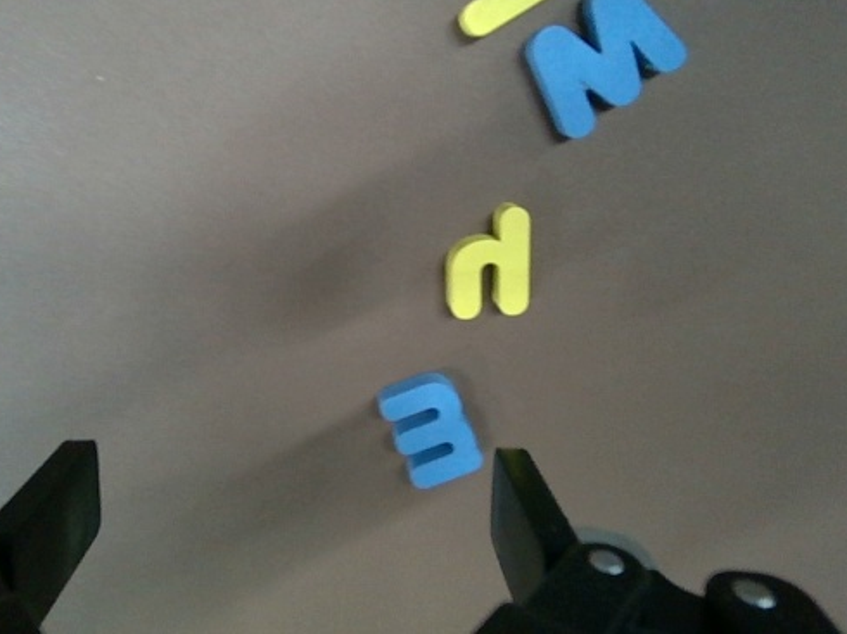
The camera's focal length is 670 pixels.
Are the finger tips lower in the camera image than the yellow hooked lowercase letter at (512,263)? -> yes
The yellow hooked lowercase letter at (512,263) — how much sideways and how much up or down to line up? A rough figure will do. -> right by 61 millimeters, up by 49 millimeters
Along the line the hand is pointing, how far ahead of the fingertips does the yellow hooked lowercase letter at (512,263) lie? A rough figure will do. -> 36 millimeters
